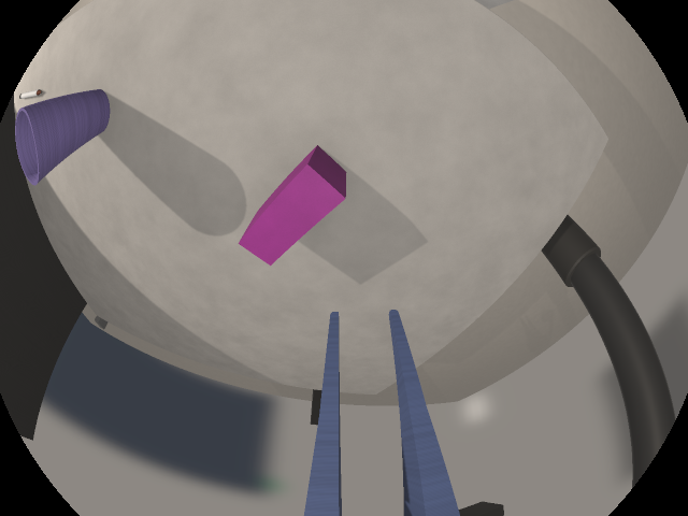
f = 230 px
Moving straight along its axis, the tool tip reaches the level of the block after 0.066 m.
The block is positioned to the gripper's left.
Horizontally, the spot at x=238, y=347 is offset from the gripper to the left.
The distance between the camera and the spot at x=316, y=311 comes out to 0.310 m.
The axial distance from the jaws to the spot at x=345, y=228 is 0.115 m.
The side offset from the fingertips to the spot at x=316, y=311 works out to 0.047 m left.
